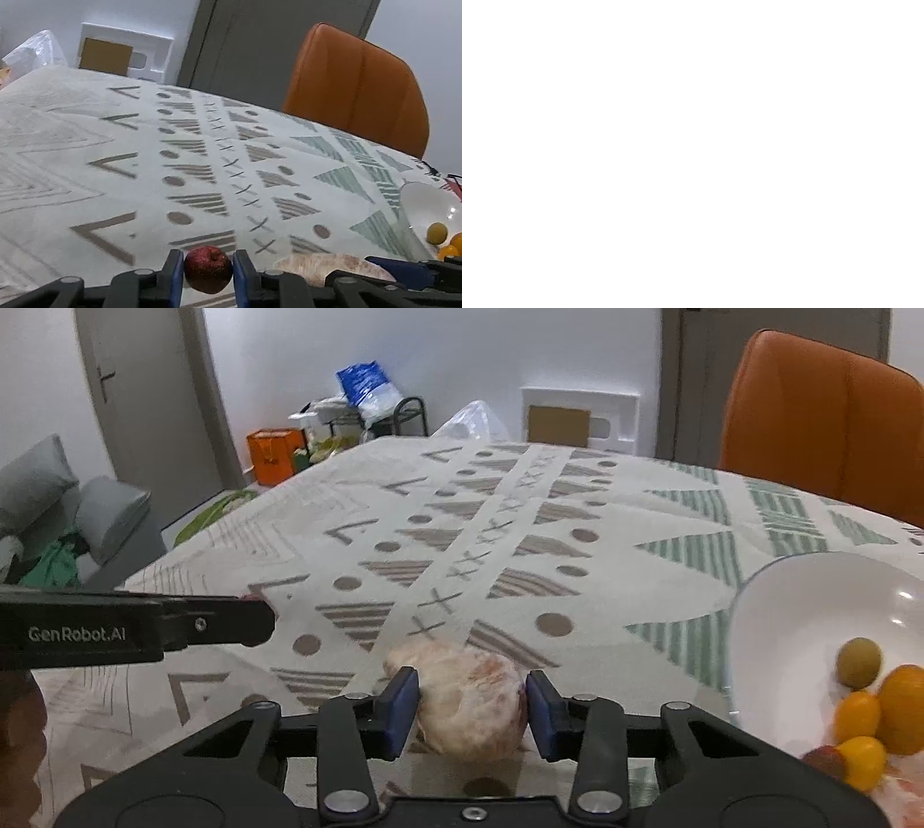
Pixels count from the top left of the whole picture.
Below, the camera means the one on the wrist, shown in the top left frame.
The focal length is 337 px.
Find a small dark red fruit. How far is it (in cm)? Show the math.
Pixel: (207, 269)
Edge pixels: (208, 245), (208, 294)
Apparent size = 294 − 245 = 49 px
Actual size ≈ 2.0 cm
Depth = focal length × actual size ÷ apparent size = 337 × 2.0 ÷ 49 = 13.8 cm
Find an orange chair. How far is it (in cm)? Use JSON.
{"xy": [352, 89], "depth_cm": 77.1}
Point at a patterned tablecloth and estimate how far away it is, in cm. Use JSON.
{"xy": [41, 169], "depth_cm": 24.3}
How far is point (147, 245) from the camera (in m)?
0.214
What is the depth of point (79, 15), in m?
1.417
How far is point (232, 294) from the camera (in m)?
0.207
